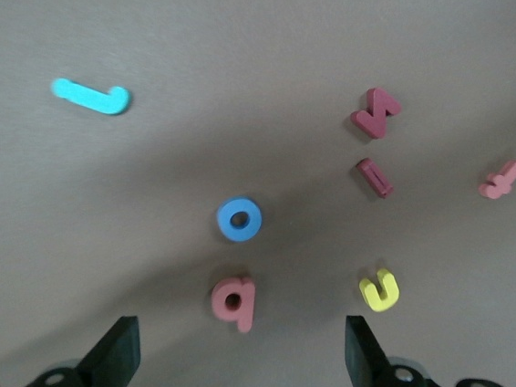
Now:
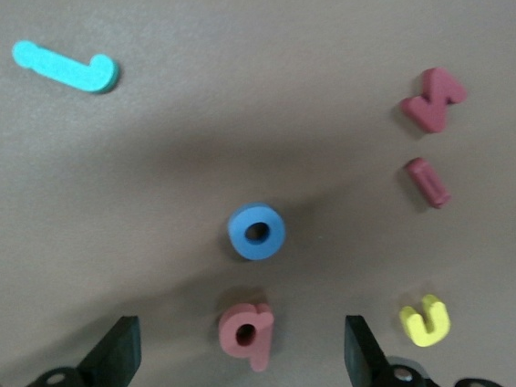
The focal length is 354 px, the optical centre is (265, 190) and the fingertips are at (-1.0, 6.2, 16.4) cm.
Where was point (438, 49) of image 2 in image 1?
[378, 73]
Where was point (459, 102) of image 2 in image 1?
[396, 114]
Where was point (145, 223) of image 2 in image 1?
[151, 214]
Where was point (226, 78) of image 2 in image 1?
[212, 100]
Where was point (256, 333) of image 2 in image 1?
[241, 301]
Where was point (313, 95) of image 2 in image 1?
[281, 111]
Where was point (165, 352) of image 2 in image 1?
[166, 320]
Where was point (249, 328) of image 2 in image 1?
[236, 296]
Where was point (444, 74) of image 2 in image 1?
[383, 93]
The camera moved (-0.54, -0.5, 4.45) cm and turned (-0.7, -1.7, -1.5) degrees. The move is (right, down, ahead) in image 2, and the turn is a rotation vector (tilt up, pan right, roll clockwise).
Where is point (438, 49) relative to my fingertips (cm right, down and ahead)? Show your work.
Match in image 1: (378, 73)
Lens distortion: small
Corrected for the turn = (378, 73) rotated by (0.7, 1.7, 1.5) degrees = (393, 70)
Parallax in x = 393 - 438 = -45 px
Pixels from centre = 393 - 265 = 128 px
Depth = (focal length * move right - pixels from centre * move ahead) / parallax = (354 * (-0.54) - 128 * 4.45) / (-45) = (-191.16 - 569.6) / (-45) = -760.76 / (-45) = 16.9 cm
Right of the camera = (x - centre x) * depth / focal length = (438 - 265) * 16.9 / 354 = 8.3 cm
Down from the camera = (y - centre y) * depth / focal length = (49 - 190) * 16.9 / 354 = -6.7 cm
From the fingertips = (right, down, depth) - fingertips = (8.3, -6.7, 16.9) - (-1.0, 6.2, 16.4) = (9.3, -12.9, 0.5) cm
Between the fingers? no
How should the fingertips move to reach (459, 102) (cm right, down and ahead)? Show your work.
Match in image 1: (396, 114)
Lens distortion: small
Corrected for the turn = (396, 114) rotated by (0.7, 1.7, 1.5) degrees = (410, 112)
Parallax in x = 410 - 459 = -49 px
Pixels from centre = 410 - 265 = 145 px
Depth = (focal length * move right - pixels from centre * move ahead) / parallax = (354 * (-0.54) - 145 * 4.45) / (-49) = (-191.16 - 645.25) / (-49) = -836.41 / (-49) = 17.1 cm
Right of the camera = (x - centre x) * depth / focal length = (459 - 265) * 17.1 / 354 = 9.4 cm
Down from the camera = (y - centre y) * depth / focal length = (102 - 190) * 17.1 / 354 = -4.3 cm
From the fingertips = (right, down, depth) - fingertips = (9.4, -4.3, 17.1) - (-1.0, 6.2, 16.4) = (10.4, -10.5, 0.7) cm
Between the fingers? no
